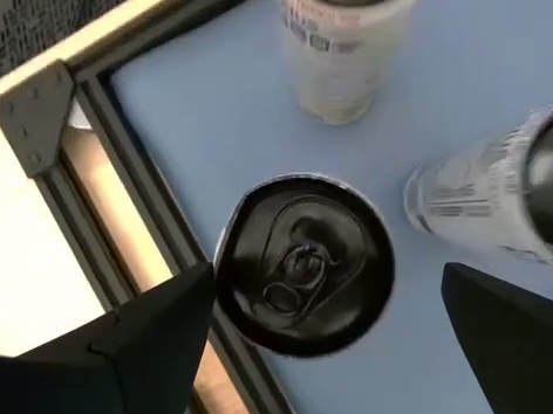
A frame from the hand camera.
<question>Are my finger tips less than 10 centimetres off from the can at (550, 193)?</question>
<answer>yes</answer>
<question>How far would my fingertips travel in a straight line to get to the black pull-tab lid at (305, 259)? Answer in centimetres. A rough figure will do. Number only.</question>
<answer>1</answer>
